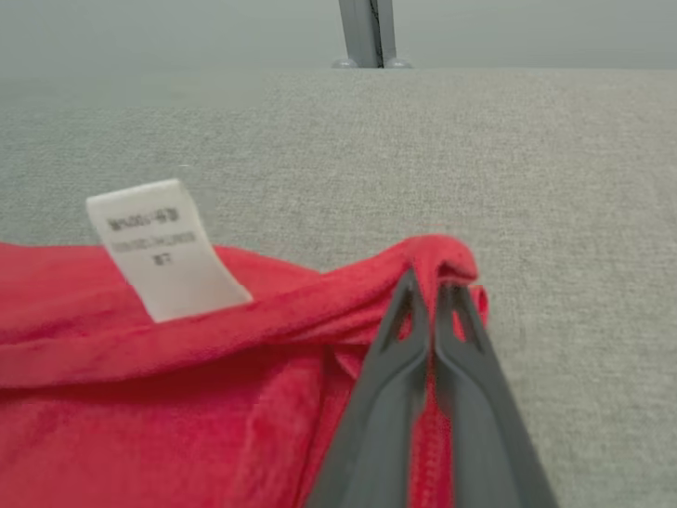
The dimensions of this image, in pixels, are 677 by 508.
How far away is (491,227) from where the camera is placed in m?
0.166

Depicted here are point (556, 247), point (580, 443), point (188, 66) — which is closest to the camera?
point (580, 443)

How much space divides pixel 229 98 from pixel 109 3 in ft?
1.506

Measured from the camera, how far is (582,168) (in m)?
0.185

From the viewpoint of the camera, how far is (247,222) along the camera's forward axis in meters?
0.189

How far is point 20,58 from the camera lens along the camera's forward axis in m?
0.715

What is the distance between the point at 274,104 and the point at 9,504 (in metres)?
0.212

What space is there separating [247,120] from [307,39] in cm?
38.3

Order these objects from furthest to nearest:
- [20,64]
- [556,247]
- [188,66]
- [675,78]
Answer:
[20,64] > [188,66] > [675,78] > [556,247]

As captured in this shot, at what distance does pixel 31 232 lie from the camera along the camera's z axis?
0.205 metres

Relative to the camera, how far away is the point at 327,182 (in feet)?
0.660

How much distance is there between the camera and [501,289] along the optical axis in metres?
0.145

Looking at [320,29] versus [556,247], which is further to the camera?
[320,29]

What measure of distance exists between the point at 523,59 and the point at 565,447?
53.3cm

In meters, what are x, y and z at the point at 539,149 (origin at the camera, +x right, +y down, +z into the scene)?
(0.093, -0.050, 0.200)

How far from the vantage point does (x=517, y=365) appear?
0.125 metres

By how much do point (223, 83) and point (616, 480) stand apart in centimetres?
29.6

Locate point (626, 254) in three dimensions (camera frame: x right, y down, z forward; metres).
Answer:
(0.103, 0.000, 0.146)

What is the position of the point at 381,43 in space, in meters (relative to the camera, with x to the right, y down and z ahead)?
(0.053, -0.267, 0.573)

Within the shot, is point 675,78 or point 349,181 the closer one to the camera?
point 349,181

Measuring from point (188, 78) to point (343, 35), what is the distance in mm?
312

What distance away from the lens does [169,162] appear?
0.759ft

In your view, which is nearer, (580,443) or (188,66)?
(580,443)
